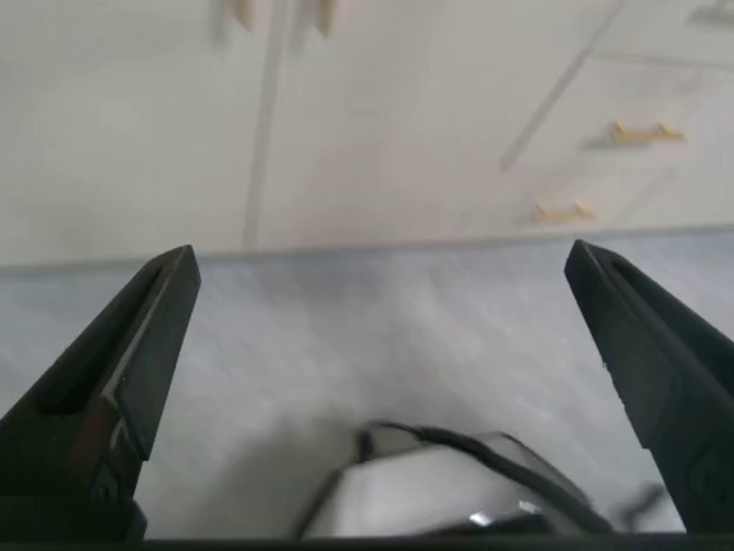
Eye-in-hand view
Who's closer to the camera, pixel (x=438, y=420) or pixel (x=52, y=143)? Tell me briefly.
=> Looks like pixel (x=52, y=143).
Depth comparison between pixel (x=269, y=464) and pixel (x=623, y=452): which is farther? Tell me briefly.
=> Pixel (x=623, y=452) is further away.
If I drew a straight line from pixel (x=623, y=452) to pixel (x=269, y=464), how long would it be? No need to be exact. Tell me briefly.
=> About 0.72 m, straight-line.
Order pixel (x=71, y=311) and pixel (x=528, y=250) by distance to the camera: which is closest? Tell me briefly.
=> Pixel (x=71, y=311).
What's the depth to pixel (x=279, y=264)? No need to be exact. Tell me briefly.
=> 1.01 m or so.
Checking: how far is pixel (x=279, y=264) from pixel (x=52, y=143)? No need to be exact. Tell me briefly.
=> Approximately 0.50 m.
